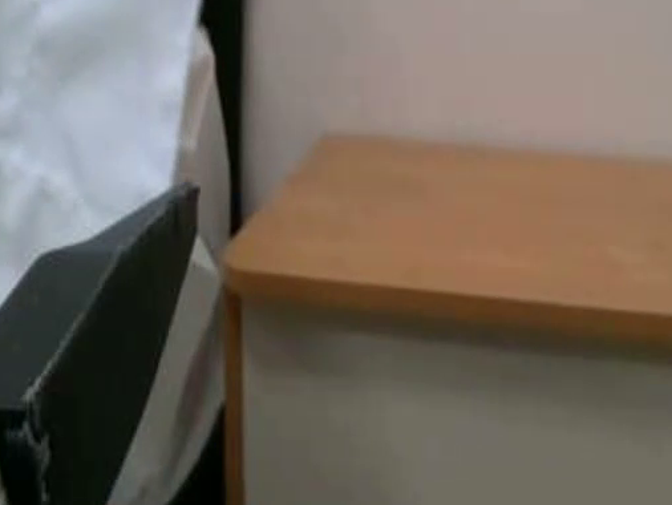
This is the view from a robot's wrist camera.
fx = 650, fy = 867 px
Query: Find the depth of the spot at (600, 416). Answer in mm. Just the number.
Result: 387
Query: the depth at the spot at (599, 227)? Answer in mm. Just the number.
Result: 469
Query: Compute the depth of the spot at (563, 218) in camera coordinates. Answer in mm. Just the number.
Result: 485
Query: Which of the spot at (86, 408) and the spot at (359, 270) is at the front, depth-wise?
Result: spot at (86, 408)
